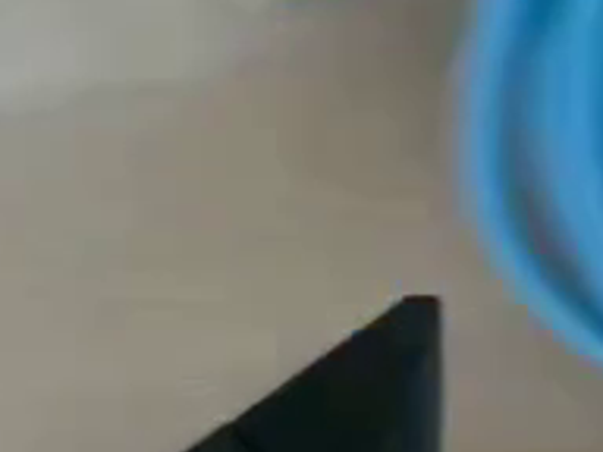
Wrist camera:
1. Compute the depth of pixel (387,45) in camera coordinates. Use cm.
Approximately 15 cm
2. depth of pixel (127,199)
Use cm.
Approximately 17 cm
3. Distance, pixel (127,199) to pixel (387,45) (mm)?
Approximately 48 mm
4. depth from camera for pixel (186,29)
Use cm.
Approximately 15 cm
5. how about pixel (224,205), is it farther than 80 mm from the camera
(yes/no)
Yes
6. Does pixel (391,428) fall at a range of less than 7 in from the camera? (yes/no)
Yes
